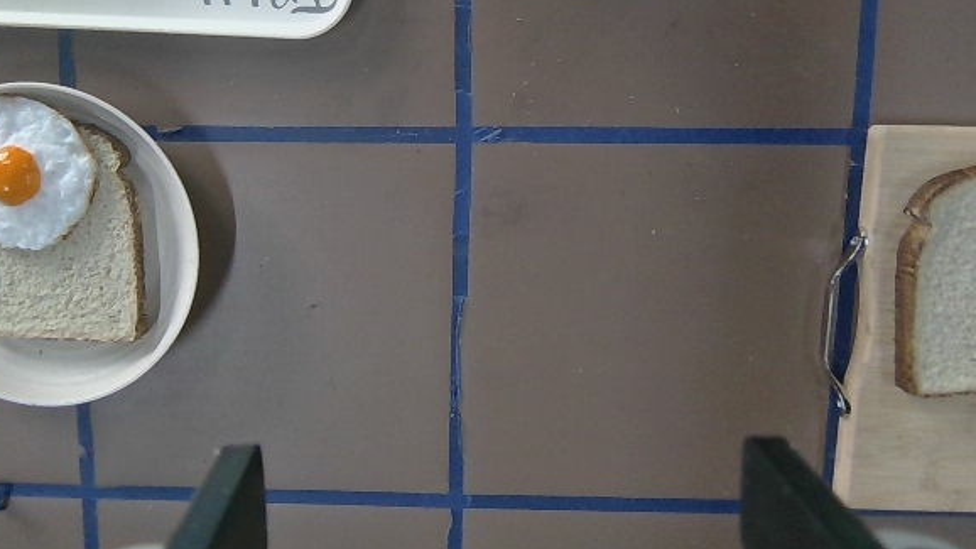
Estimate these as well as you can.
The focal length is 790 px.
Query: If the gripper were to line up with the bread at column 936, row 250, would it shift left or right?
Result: right
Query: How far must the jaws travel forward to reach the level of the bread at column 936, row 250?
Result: 0.288 metres
